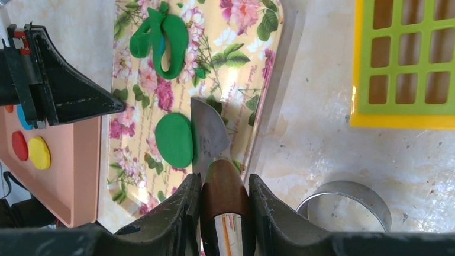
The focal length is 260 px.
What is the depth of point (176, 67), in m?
0.276
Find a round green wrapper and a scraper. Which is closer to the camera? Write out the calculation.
Round green wrapper: pixel (175, 139), depth ~ 29.3 cm
Scraper: pixel (210, 133), depth ~ 26.0 cm
Compare the depths: 26.0 < 29.3
Answer: scraper
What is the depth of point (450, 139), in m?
0.167
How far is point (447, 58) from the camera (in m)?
0.136
